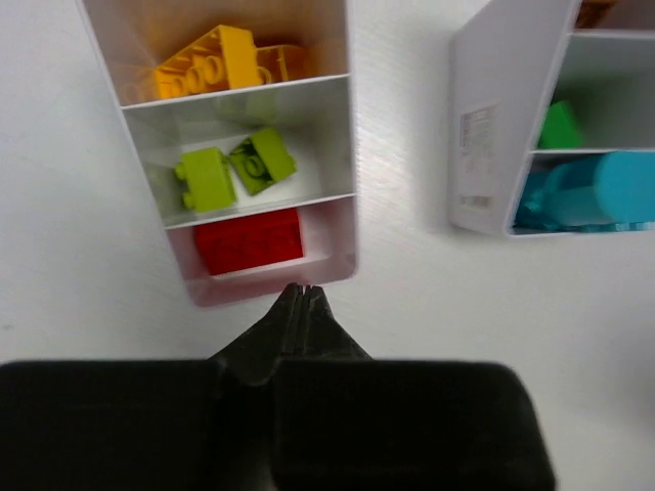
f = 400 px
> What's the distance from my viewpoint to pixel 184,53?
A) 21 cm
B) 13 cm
A
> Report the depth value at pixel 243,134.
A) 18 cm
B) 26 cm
B
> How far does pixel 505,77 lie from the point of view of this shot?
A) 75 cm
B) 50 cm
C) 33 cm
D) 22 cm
D
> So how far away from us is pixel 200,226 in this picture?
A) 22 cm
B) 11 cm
A
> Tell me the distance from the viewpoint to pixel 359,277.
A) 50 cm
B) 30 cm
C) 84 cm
B
